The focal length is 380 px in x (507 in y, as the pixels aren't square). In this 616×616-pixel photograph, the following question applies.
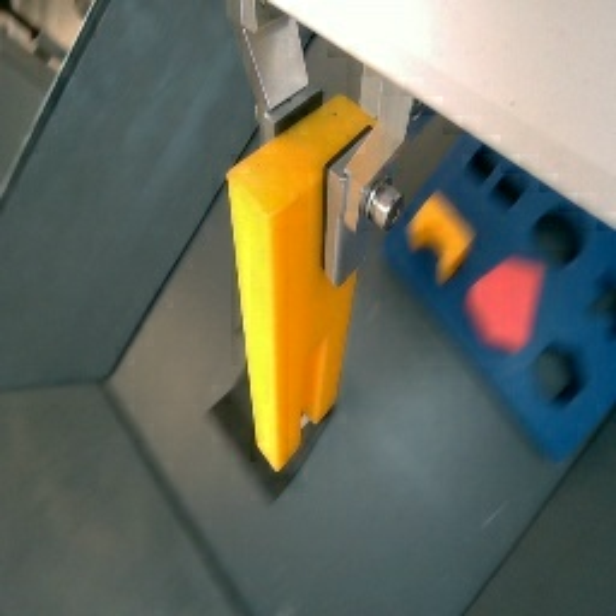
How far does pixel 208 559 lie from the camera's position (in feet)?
1.607

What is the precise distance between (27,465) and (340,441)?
421 millimetres

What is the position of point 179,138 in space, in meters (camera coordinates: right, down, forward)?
(-0.164, -0.172, 0.504)

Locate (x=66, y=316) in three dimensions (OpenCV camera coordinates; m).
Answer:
(-0.338, 0.009, 0.535)

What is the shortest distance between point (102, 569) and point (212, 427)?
18.2 centimetres

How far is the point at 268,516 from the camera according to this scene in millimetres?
475

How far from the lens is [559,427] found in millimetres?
338

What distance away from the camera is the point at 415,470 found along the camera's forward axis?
16.60 inches

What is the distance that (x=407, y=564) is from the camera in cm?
41.5

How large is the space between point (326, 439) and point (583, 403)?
0.859 feet

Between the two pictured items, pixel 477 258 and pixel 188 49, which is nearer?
pixel 477 258

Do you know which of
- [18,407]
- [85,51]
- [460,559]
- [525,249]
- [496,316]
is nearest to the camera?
[496,316]

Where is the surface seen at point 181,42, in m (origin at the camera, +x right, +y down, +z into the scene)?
(-0.152, -0.254, 0.473)

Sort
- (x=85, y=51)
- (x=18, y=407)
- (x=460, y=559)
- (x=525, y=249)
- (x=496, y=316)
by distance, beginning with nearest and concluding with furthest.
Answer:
(x=496, y=316), (x=525, y=249), (x=460, y=559), (x=85, y=51), (x=18, y=407)

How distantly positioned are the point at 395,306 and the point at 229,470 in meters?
0.269

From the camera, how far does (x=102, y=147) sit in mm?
484

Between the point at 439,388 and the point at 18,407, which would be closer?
the point at 439,388

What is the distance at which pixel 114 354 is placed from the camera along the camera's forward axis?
0.571 metres

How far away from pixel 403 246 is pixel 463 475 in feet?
0.647

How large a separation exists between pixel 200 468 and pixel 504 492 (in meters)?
0.371

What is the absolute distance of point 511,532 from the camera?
1.264 ft

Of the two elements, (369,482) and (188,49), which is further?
(188,49)

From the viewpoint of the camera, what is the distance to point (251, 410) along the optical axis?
0.490 metres
